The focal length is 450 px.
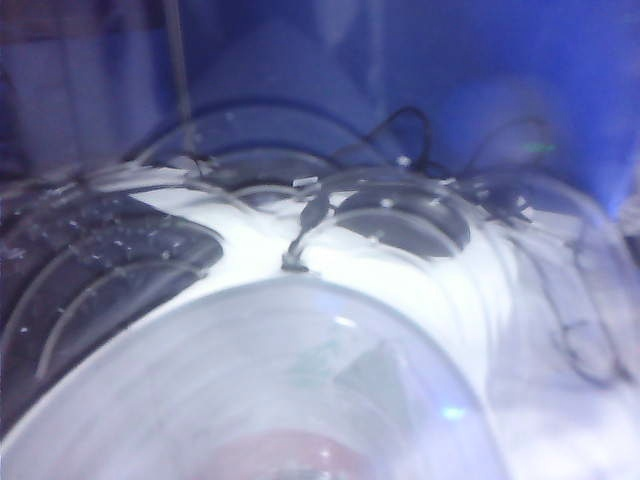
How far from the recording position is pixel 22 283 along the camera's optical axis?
243 mm

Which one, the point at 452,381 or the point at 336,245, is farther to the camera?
the point at 336,245

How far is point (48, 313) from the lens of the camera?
230mm

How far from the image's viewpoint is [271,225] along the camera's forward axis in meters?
0.365

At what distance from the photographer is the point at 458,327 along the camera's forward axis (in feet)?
0.877

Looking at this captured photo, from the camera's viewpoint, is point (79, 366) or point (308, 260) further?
point (308, 260)

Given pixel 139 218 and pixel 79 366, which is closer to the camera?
pixel 79 366

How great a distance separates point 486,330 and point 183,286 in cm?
18.8

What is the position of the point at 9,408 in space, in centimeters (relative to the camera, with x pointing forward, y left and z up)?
(19.1, 13.4, -7.0)

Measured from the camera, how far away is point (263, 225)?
0.364 meters

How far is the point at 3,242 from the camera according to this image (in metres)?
0.268

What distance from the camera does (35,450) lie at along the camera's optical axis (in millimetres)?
190

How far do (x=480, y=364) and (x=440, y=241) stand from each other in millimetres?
111

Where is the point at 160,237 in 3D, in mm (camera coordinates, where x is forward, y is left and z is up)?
(303, 112, 3)

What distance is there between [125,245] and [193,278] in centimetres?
4.7

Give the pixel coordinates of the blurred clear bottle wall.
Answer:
(250,381)

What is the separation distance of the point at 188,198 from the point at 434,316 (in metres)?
0.240

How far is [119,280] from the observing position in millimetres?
261
